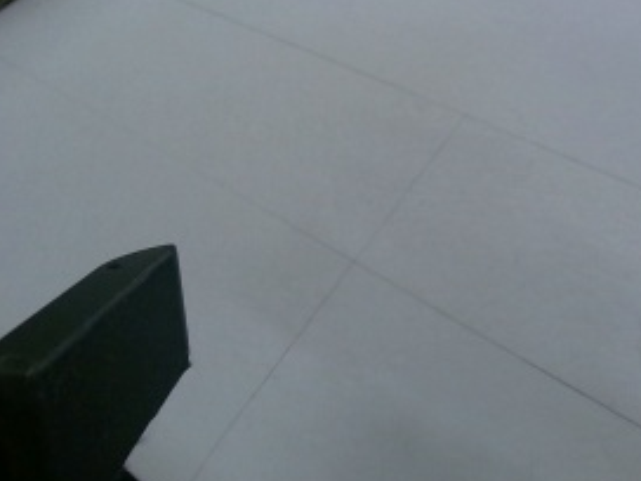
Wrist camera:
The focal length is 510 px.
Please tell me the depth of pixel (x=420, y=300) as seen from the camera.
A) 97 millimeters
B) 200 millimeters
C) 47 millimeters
B) 200 millimeters
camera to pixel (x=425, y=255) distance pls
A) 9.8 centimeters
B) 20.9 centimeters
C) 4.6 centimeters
B) 20.9 centimeters
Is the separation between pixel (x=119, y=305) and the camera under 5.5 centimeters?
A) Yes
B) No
B) No
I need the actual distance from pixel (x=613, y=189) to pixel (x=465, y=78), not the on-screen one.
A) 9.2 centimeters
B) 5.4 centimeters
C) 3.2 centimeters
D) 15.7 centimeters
A) 9.2 centimeters
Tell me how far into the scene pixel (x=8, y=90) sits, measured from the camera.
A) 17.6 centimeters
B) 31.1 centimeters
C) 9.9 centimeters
B) 31.1 centimeters
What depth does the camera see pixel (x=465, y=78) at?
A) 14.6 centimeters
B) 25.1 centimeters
B) 25.1 centimeters
